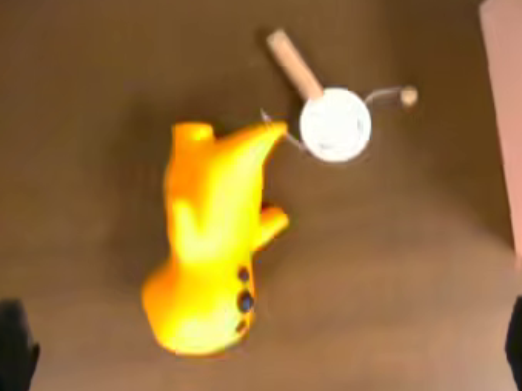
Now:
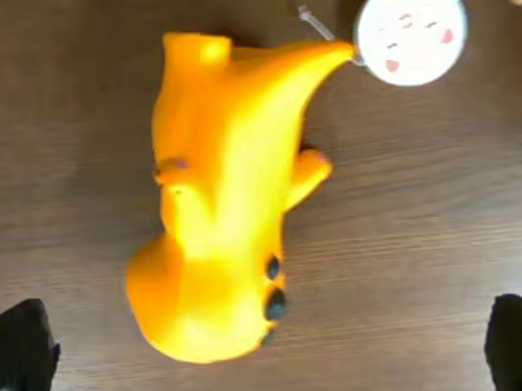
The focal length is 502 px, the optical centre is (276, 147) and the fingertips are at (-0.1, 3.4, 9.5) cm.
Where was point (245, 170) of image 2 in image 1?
[222, 202]
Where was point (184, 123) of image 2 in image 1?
[183, 175]
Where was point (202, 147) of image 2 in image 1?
[195, 188]
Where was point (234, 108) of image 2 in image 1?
[215, 164]
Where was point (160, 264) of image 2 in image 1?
[167, 277]
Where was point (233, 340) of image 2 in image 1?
[215, 328]
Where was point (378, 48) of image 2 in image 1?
[314, 135]
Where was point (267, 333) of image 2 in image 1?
[242, 325]
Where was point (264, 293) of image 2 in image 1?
[237, 292]
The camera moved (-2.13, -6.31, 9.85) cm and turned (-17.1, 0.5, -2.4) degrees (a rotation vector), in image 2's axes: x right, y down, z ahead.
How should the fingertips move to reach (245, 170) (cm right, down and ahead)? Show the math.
In image 1: (222, 202)
Lens distortion: small
Corrected for the turn = (222, 202) rotated by (17.1, -0.5, 2.4) degrees = (218, 48)
Shift in y = 48 - 170 = -122 px
Pixels from centre = 48 - 147 = -99 px
Depth = (focal length * move down - pixels from centre * move ahead) / shift = (502 * (-6.31) - (-99) * 9.85) / (-122) = (-3167.62 - (-975.15)) / (-122) = -2192.47 / (-122) = 18.0 cm
Right of the camera = (x - centre x) * depth / focal length = (245 - 276) * 18.0 / 502 = -1.1 cm
Down from the camera = (y - centre y) * depth / focal length = (170 - 147) * 18.0 / 502 = 0.8 cm
From the fingertips = (right, down, depth) - fingertips = (-1.1, 0.8, 18.0) - (-0.1, 3.4, 9.5) = (-1.0, -2.6, 8.5) cm
Between the fingers? no
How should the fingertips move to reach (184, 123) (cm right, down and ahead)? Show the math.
In image 1: (183, 175)
Lens distortion: small
Corrected for the turn = (183, 175) rotated by (17.1, -0.5, 2.4) degrees = (178, 18)
Shift in y = 18 - 123 = -105 px
Pixels from centre = 18 - 147 = -129 px
Depth = (focal length * move down - pixels from centre * move ahead) / shift = (502 * (-6.31) - (-129) * 9.85) / (-105) = (-3167.62 - (-1270.65)) / (-105) = -1896.97 / (-105) = 18.1 cm
Right of the camera = (x - centre x) * depth / focal length = (184 - 276) * 18.1 / 502 = -3.3 cm
Down from the camera = (y - centre y) * depth / focal length = (123 - 147) * 18.1 / 502 = -0.9 cm
From the fingertips = (right, down, depth) - fingertips = (-3.3, -0.9, 18.1) - (-0.1, 3.4, 9.5) = (-3.2, -4.3, 8.6) cm
Between the fingers? no
